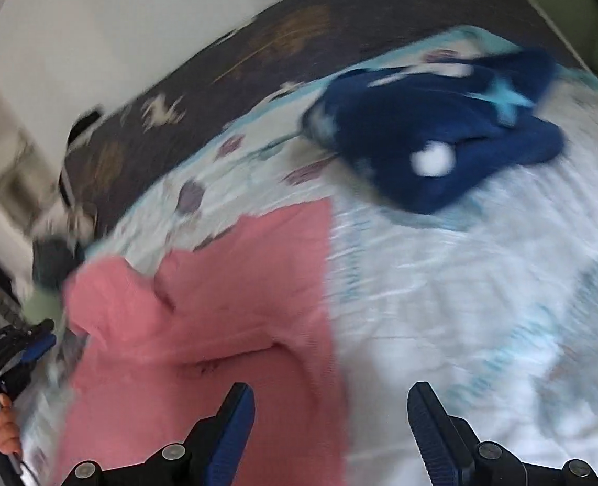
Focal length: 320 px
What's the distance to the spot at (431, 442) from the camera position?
Roughly 74 mm.
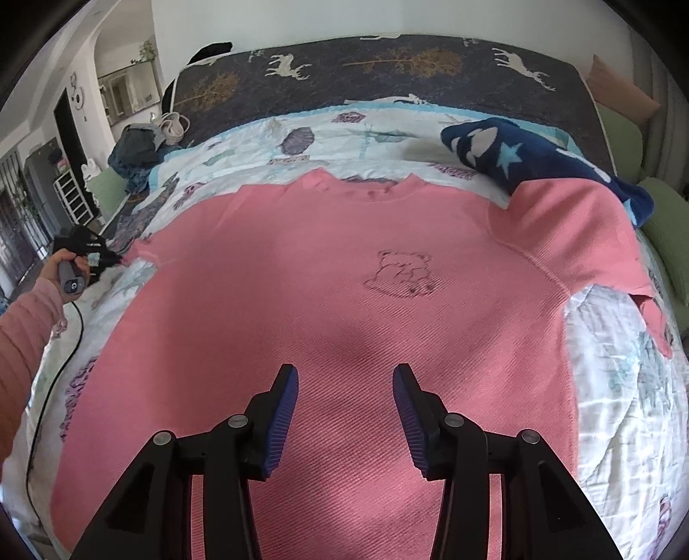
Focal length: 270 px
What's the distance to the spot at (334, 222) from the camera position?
Roughly 252 mm.
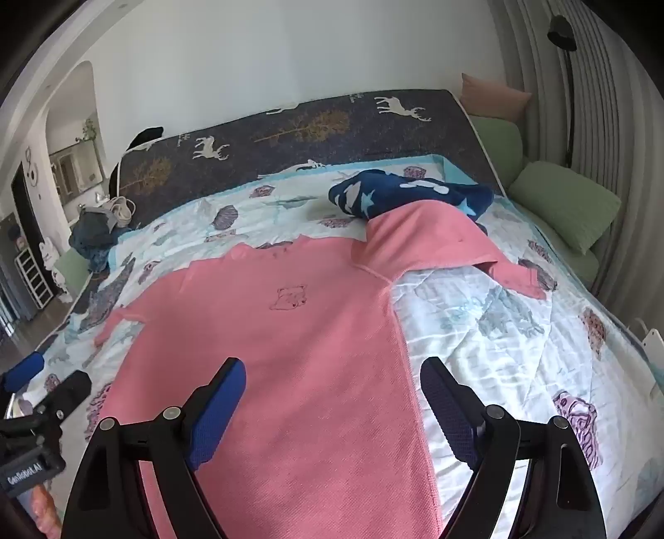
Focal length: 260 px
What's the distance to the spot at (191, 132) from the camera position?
Roughly 1055 mm.
